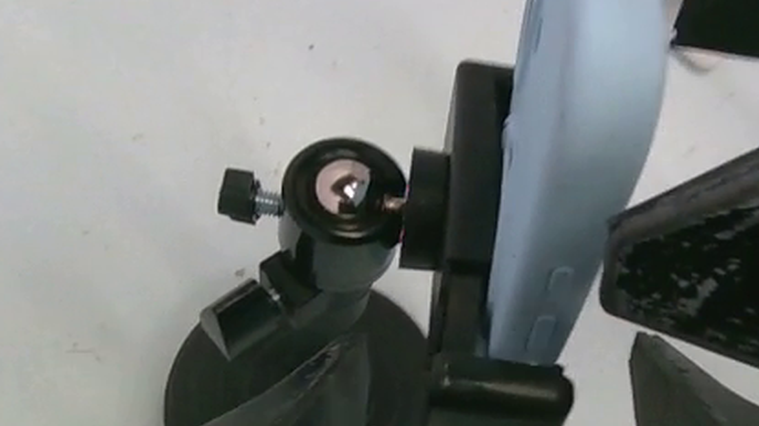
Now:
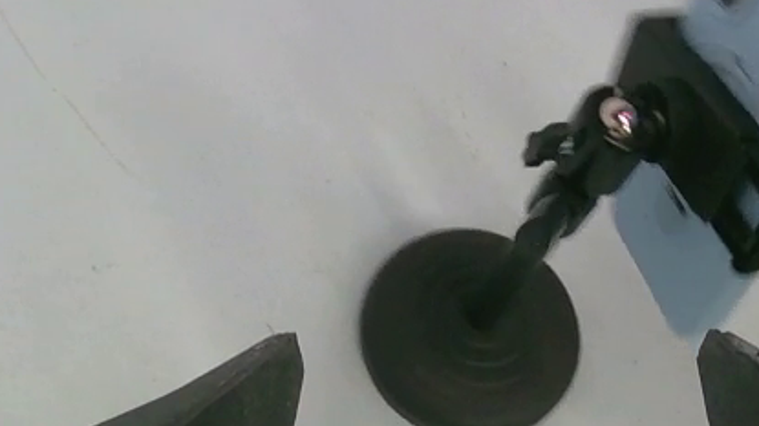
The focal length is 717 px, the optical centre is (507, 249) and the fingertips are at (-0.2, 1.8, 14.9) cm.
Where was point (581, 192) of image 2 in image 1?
[312, 286]
